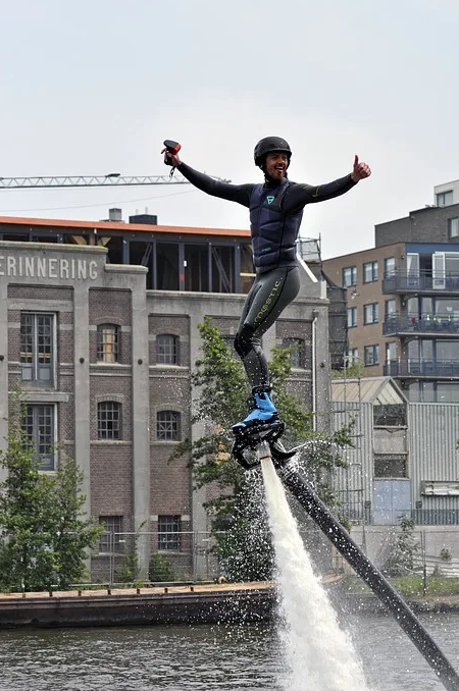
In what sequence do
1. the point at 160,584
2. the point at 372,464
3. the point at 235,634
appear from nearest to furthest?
the point at 235,634 → the point at 160,584 → the point at 372,464

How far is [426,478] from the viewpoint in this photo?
77677 mm

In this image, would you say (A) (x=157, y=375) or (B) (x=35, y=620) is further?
(A) (x=157, y=375)

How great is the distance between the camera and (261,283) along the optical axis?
1561cm

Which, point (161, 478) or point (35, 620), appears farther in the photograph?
point (161, 478)

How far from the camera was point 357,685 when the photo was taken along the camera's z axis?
898 inches

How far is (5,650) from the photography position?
4658cm

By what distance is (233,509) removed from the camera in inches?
2338

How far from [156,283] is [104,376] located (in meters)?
5.91

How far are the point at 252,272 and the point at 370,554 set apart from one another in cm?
1466

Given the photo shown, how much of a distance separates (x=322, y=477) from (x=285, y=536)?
43.8 metres

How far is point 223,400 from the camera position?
197ft

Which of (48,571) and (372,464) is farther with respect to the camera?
(372,464)

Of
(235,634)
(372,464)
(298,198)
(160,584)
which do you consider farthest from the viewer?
(372,464)

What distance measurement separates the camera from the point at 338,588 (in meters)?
55.3

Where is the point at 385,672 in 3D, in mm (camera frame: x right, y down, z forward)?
(3621, 7610, 38602)

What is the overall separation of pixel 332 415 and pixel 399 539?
6824mm

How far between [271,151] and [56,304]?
50.5 metres

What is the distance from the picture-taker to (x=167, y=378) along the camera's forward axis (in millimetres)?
67061

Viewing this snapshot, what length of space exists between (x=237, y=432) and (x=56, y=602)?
38.5m

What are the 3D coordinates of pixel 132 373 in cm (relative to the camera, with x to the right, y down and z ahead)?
(-390, 112, 6624)

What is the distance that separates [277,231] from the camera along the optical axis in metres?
15.5

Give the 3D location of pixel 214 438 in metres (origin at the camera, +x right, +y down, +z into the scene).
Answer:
(-0.54, 3.42, 60.79)
